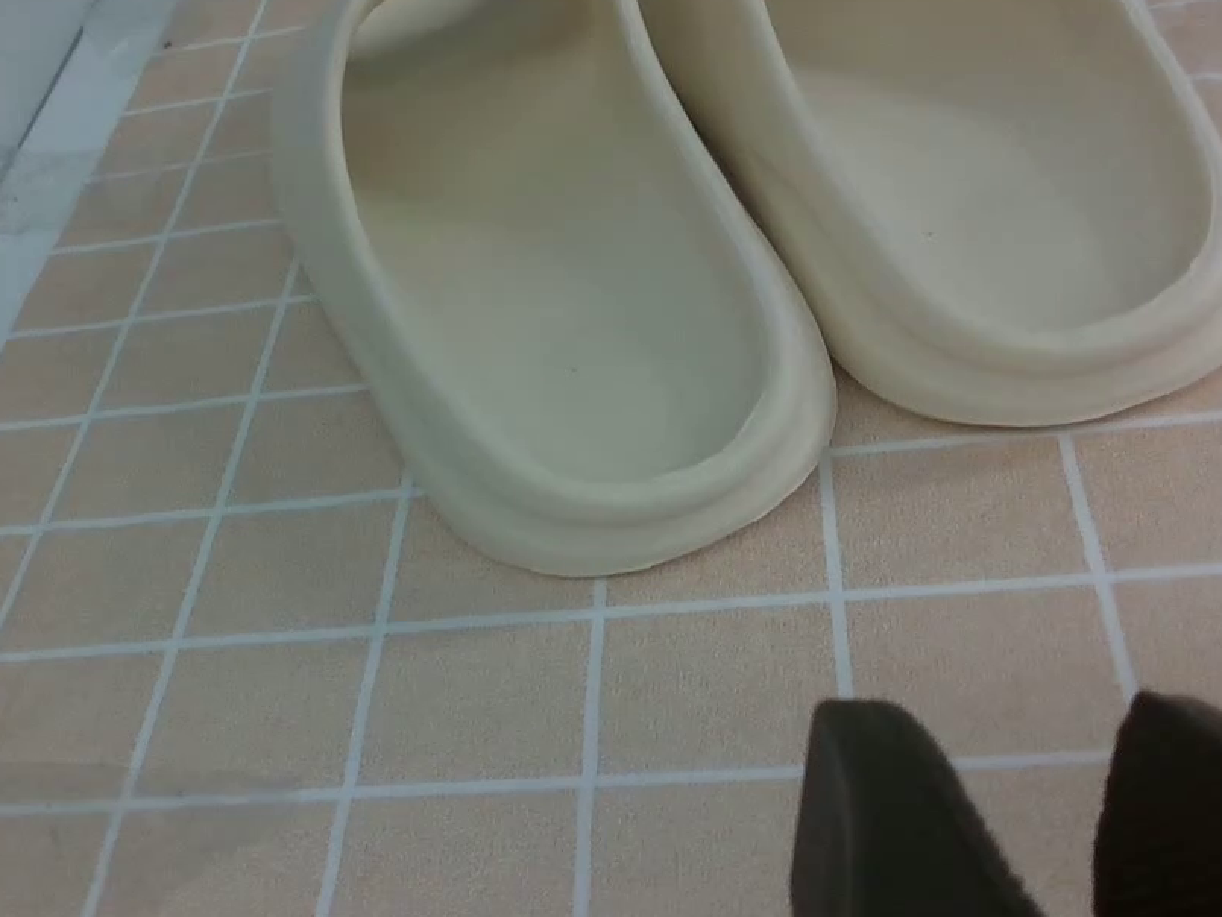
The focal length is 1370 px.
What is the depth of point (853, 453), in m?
0.281
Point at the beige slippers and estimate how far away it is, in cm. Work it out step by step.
Position in the image: (787, 208)
Endpoints: (325, 311), (1157, 35)
Apparent size = √((1157 - 325)² + (311 - 35)²) = 877 px
Physical size ≈ 19.1 cm
Distance = focal length · physical size / apparent size = 1370 · 19.1 / 877 = 29.8 cm
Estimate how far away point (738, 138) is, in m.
0.299
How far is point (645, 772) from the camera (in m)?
0.243
